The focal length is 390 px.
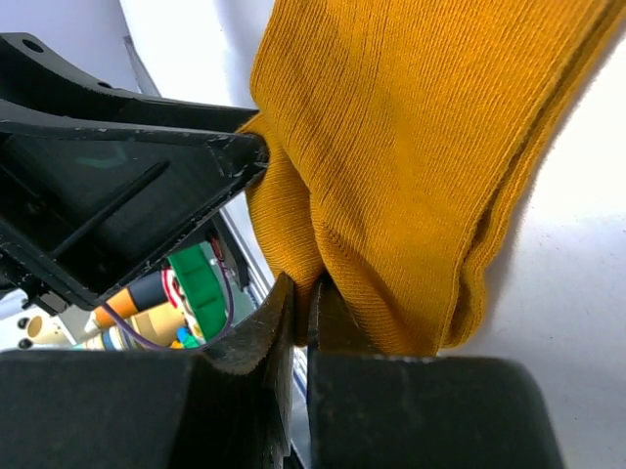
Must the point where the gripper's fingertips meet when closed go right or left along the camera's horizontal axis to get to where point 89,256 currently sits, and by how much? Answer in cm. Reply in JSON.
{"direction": "left", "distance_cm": 8.1}

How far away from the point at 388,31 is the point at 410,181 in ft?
0.110

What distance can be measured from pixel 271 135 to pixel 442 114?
68 millimetres

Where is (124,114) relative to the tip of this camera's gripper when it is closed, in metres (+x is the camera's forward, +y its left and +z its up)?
(0.013, 0.078, 0.069)

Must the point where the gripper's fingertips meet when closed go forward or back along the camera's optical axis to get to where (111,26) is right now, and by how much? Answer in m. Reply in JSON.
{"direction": "forward", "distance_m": 0.369}

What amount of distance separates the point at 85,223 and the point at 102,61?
20.77 inches

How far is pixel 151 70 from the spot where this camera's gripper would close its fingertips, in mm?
410

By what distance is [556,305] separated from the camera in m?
0.077

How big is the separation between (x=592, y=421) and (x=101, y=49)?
0.653 meters

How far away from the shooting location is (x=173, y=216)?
141 millimetres

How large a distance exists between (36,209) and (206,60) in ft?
0.447

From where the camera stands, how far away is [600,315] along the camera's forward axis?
69mm

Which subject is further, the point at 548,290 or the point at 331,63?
the point at 331,63

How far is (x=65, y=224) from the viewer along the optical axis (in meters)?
0.139

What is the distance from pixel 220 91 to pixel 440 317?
0.189 meters

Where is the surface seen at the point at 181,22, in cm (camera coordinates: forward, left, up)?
(24.3, 8.9, 13.4)

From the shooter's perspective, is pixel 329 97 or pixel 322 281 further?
pixel 322 281

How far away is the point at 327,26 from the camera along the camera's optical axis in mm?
95

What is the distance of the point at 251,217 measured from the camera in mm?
145

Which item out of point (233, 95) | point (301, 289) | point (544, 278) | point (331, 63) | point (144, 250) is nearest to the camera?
point (544, 278)

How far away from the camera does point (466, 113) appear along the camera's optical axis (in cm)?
7.3

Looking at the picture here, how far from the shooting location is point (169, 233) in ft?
0.467

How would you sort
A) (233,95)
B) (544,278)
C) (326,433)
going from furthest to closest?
(233,95), (544,278), (326,433)

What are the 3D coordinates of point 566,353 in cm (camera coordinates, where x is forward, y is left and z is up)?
(8.0, -5.1, -2.5)

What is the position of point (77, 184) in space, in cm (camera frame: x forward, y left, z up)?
(13.4, 8.5, 1.7)

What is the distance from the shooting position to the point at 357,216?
0.110 m
